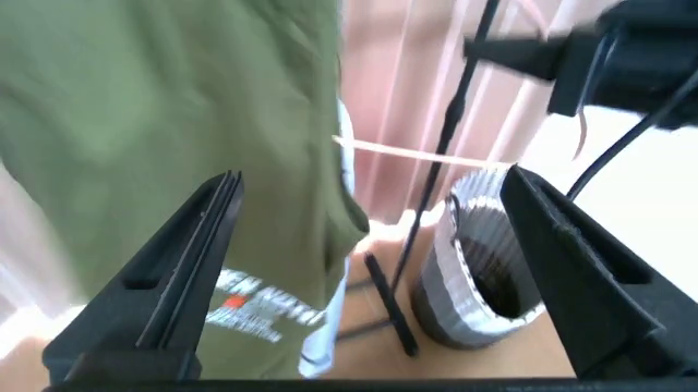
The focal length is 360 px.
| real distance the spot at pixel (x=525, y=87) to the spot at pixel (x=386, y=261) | 71 cm |
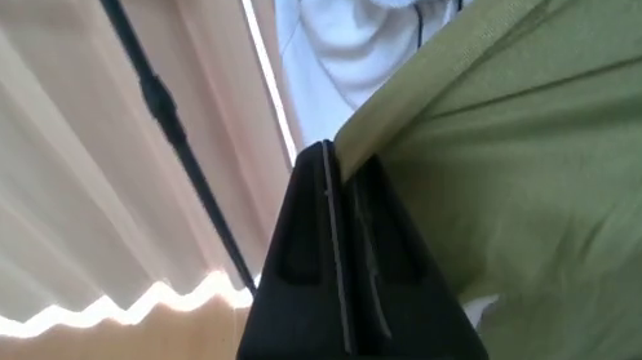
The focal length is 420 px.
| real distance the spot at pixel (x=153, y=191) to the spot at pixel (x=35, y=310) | 64 cm |
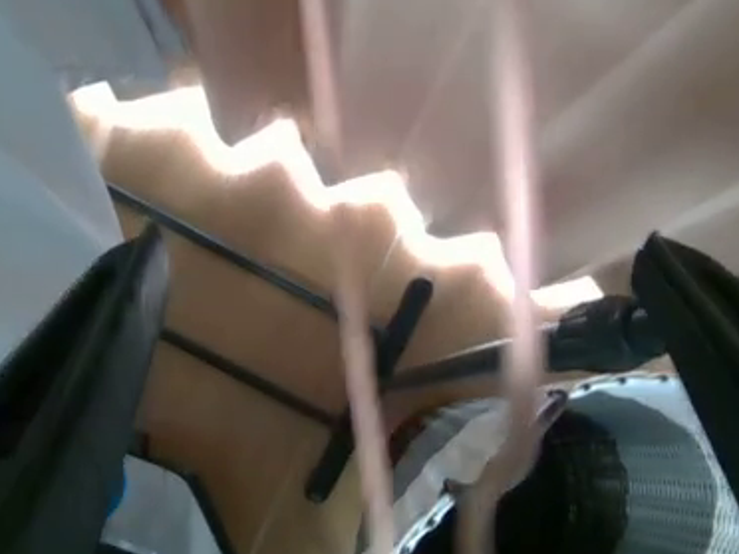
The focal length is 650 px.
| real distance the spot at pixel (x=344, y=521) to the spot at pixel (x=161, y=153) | 62 cm |
